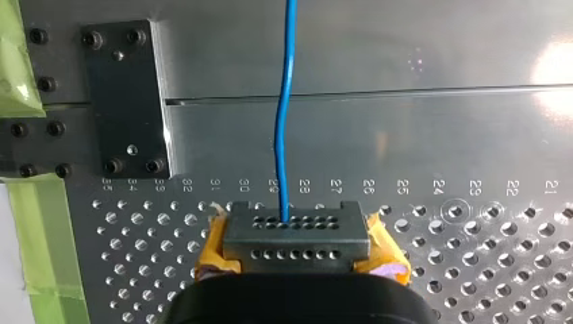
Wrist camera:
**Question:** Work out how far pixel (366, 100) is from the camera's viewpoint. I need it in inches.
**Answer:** 9.3 inches, roughly.

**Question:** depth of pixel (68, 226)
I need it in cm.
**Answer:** That's 30.0 centimetres.

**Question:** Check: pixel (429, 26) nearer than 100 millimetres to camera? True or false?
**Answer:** false

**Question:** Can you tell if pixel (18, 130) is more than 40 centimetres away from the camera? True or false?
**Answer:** false

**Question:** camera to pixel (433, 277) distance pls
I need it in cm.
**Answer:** The depth is 25.5 centimetres.

